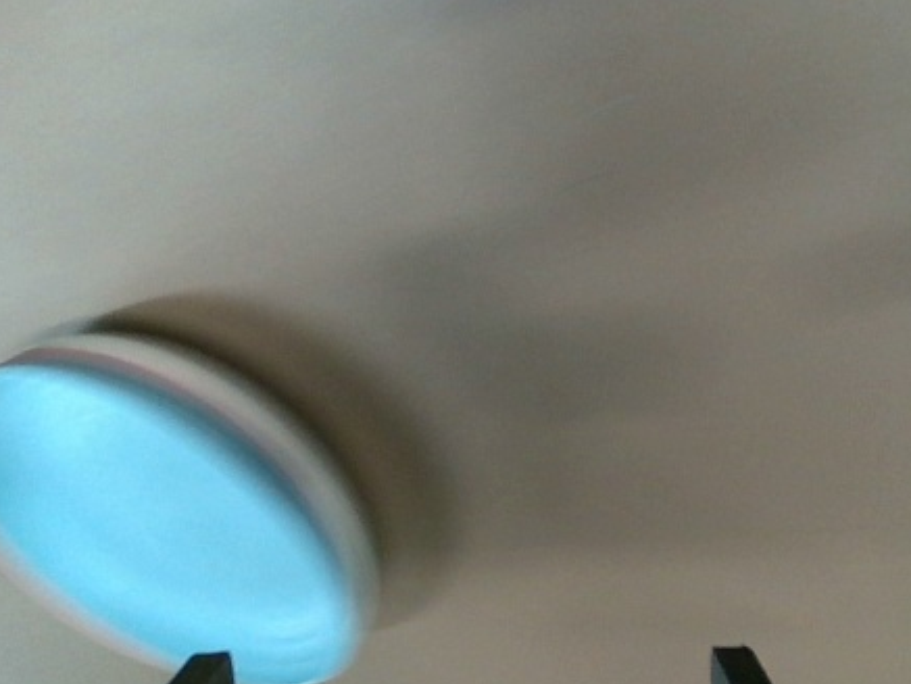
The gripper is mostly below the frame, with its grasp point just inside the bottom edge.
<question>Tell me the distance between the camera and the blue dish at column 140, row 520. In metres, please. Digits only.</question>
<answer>0.372</answer>
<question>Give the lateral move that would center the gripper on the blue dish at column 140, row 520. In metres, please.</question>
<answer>0.168 to the left</answer>
